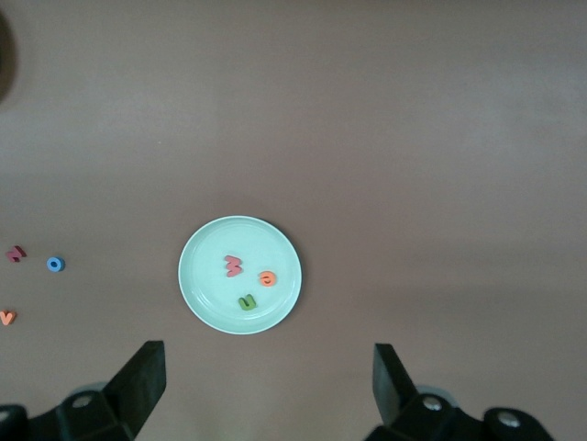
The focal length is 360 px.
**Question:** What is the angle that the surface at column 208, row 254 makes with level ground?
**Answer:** approximately 7 degrees

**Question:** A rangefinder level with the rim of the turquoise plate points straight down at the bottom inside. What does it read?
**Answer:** approximately 0.019 metres

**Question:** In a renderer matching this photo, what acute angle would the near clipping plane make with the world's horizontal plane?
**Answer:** approximately 10 degrees

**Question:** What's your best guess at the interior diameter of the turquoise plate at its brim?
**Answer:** approximately 0.188 metres

